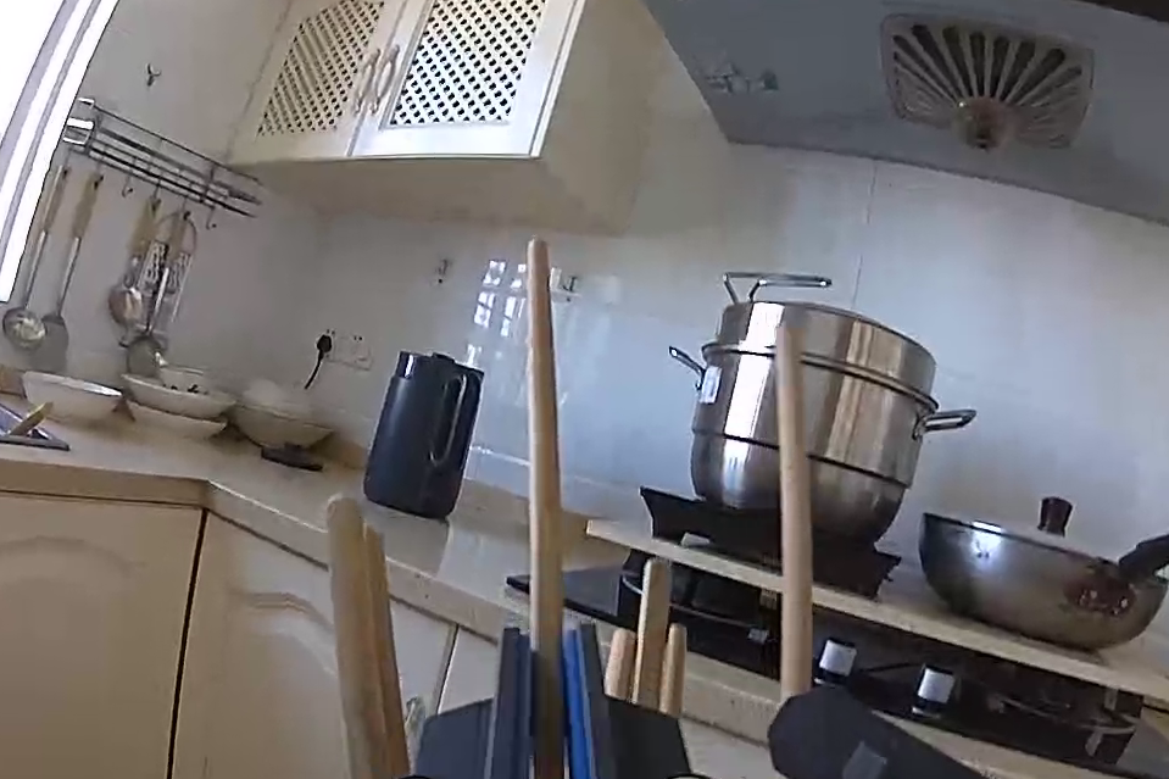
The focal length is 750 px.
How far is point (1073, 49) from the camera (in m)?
0.628
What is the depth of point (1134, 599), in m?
0.550
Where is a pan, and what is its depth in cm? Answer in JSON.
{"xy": [1009, 578], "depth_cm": 62.9}
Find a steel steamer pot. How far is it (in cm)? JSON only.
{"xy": [868, 379], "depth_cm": 75.4}
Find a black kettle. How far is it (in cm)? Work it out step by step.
Pixel: (421, 445)
Opposite edges: (378, 421), (469, 444)
Size in pixels = √((469 - 378)² + (444 - 421)²) = 94 px
Actual size ≈ 13.8 cm
Depth = focal length × actual size / size in pixels = 750 × 13.8 / 94 = 110.1 cm
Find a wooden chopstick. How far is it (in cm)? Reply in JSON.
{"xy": [800, 556], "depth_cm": 14.3}
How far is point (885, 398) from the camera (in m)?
0.756
